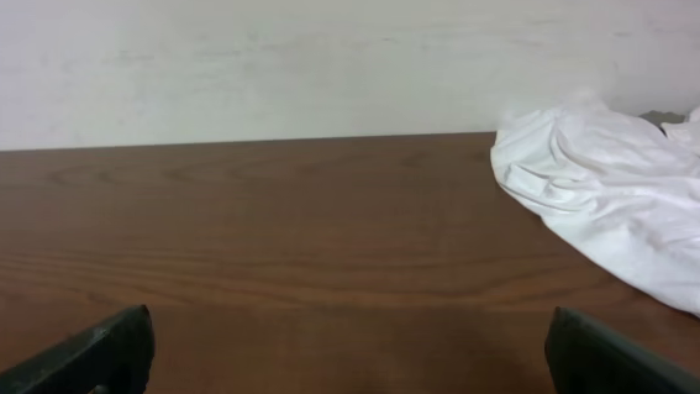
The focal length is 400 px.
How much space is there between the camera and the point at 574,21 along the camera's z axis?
49.9cm

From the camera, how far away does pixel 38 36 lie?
58.1 centimetres

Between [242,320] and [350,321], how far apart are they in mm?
86

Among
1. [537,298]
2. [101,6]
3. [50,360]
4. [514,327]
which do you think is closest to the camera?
[50,360]

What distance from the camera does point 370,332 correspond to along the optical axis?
0.300 meters

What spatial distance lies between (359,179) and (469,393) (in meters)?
0.292

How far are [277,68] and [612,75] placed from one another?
45.5 centimetres

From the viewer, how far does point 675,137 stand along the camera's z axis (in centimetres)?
44.4

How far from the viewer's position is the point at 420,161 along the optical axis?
528mm

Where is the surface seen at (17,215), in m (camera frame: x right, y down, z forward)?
(-0.415, 0.023, 0.494)

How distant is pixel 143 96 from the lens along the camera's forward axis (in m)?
0.612

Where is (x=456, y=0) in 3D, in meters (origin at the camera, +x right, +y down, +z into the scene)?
(0.134, -0.247, 0.499)

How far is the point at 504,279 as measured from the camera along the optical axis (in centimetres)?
33.5

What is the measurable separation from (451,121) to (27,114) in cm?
68.5

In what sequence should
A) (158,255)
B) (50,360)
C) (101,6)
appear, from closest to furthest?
1. (50,360)
2. (158,255)
3. (101,6)

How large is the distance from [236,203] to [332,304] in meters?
0.208

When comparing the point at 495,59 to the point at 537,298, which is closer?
the point at 537,298

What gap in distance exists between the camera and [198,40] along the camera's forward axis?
1.828 feet

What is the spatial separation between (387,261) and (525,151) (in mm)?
254

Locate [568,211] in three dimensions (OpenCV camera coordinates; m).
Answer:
(0.215, 0.015, 0.394)

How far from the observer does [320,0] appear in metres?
0.513

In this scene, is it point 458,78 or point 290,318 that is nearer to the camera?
point 290,318

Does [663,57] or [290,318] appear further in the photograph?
[663,57]
